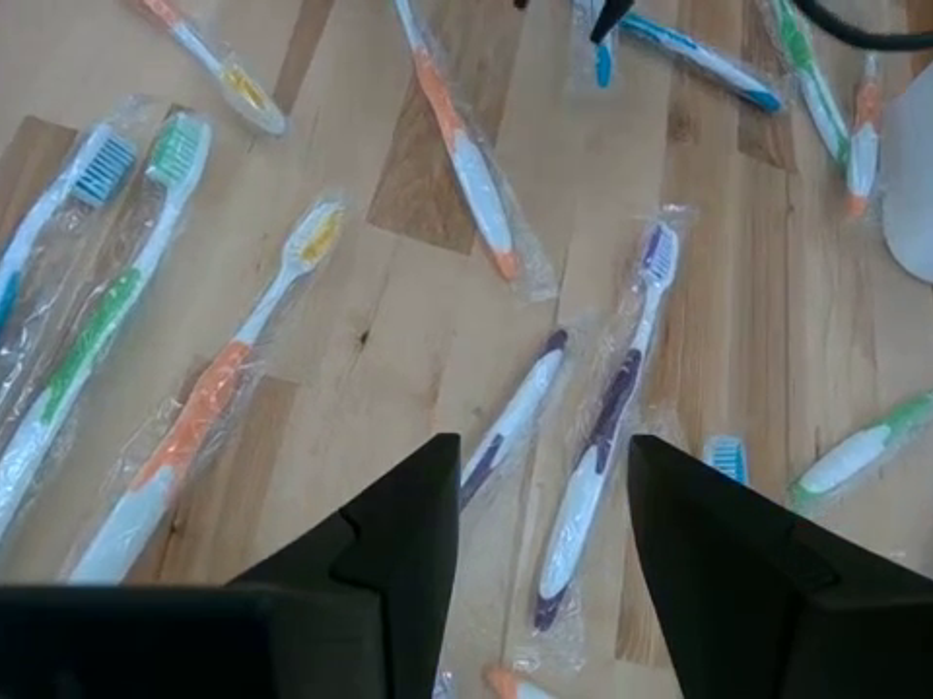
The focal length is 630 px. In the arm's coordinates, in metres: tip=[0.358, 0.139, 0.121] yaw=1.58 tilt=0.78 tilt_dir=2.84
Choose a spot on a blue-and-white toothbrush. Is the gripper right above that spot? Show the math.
Blue-and-white toothbrush: at (86, 185)
Where the gripper would land: (409, 531)
Offset right in the image ≈ -0.125 m
Offset up in the image ≈ 0.116 m
Image right, in the arm's axes = (cos(yaw), sin(yaw)) = (cos(1.58), sin(1.58)) = (-0.009, 1.000)
Image up, in the arm's axes = (-sin(yaw), cos(yaw)) = (-1.000, -0.009)
Move = offset right × image right + offset up × image up = -0.125 × (-0.009, 1.000) + 0.116 × (-1.000, -0.009) = (-0.115, -0.126) m
Goal = tip + move = (0.358, 0.139) + (-0.115, -0.126) = (0.243, 0.013) m
Length of the move = √((-0.115)² + (-0.126)²) = 0.171 m
Lined up (within 0.02 m)? 0.171 ≥ 0.02, so no
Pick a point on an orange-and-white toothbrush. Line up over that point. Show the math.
Orange-and-white toothbrush: at (479, 185)
Where the gripper would land: (409, 531)
Offset right in the image ≈ 0.022 m
Offset up in the image ≈ 0.147 m
Image right, in the arm's axes = (cos(yaw), sin(yaw)) = (cos(1.58), sin(1.58)) = (-0.009, 1.000)
Image up, in the arm's axes = (-sin(yaw), cos(yaw)) = (-1.000, -0.009)
Move = offset right × image right + offset up × image up = 0.022 × (-0.009, 1.000) + 0.147 × (-1.000, -0.009) = (-0.147, 0.021) m
Goal = tip + move = (0.358, 0.139) + (-0.147, 0.021) = (0.211, 0.160) m
Length of the move = √((-0.147)² + 0.021²) = 0.148 m
Lined up already (within 0.02 m)? 0.148 ≥ 0.02, so no
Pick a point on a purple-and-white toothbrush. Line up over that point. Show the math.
Purple-and-white toothbrush: at (656, 272)
Where the gripper would land: (409, 531)
Offset right in the image ≈ 0.106 m
Offset up in the image ≈ 0.116 m
Image right, in the arm's axes = (cos(yaw), sin(yaw)) = (cos(1.58), sin(1.58)) = (-0.009, 1.000)
Image up, in the arm's axes = (-sin(yaw), cos(yaw)) = (-1.000, -0.009)
Move = offset right × image right + offset up × image up = 0.106 × (-0.009, 1.000) + 0.116 × (-1.000, -0.009) = (-0.117, 0.105) m
Goal = tip + move = (0.358, 0.139) + (-0.117, 0.105) = (0.241, 0.244) m
Length of the move = √((-0.117)² + 0.105²) = 0.157 m
Lined up already (within 0.02 m)? 0.157 ≥ 0.02, so no
